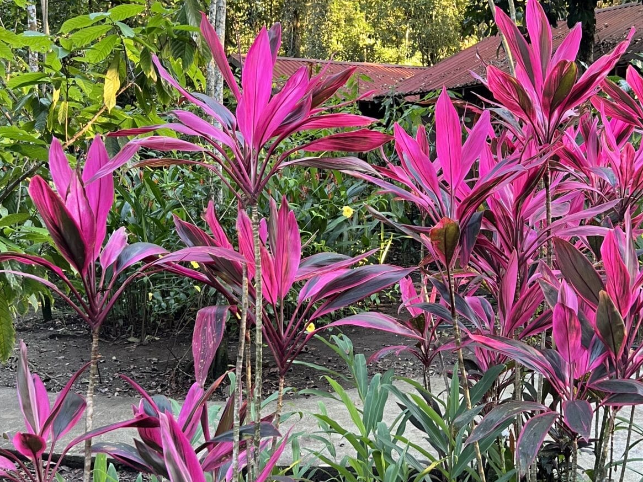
- What's the z-distance of the ti plant stem located at column 259, row 341 from the camera?
1: 1.79 m
2: 0.89 m
3: 0.44 m
- 1
- Depth estimate for the slender plant cane located at column 483, row 478, please.
1: 1.41 m
2: 2.01 m
- 2
